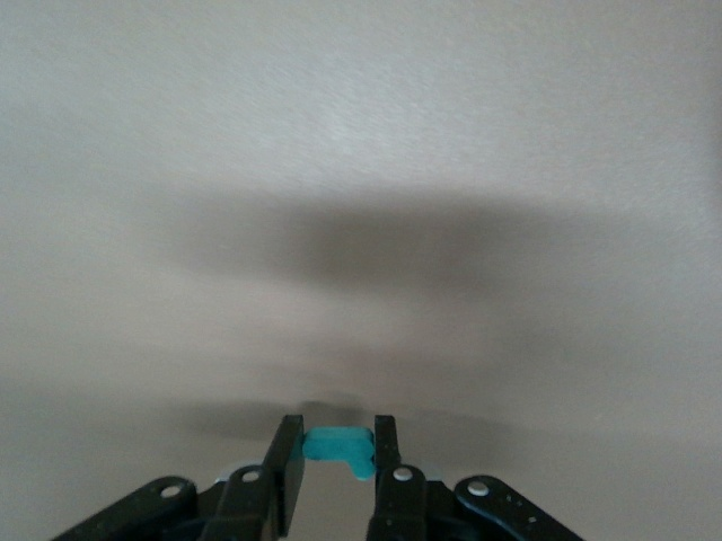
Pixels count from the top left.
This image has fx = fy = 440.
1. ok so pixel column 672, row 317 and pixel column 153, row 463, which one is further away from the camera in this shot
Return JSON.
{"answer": "pixel column 153, row 463"}
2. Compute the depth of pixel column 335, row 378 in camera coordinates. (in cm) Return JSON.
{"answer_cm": 16.6}
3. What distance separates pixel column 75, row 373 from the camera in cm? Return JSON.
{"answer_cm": 17.1}
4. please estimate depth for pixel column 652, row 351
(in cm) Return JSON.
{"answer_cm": 15.7}
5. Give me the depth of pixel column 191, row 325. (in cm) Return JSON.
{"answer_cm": 16.4}
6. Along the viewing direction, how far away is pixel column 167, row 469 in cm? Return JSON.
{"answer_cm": 17.8}
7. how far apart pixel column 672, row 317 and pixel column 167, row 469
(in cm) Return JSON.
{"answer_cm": 20.3}
